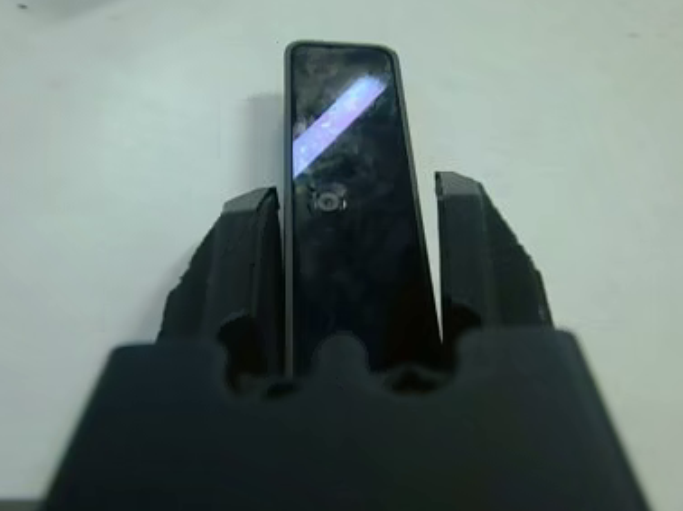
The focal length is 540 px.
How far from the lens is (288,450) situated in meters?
0.054

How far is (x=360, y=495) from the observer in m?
0.050

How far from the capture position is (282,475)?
0.170 ft

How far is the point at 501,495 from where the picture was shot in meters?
0.049

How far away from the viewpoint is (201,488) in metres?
0.051

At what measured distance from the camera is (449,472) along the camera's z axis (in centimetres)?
5.1

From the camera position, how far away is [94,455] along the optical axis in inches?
2.15
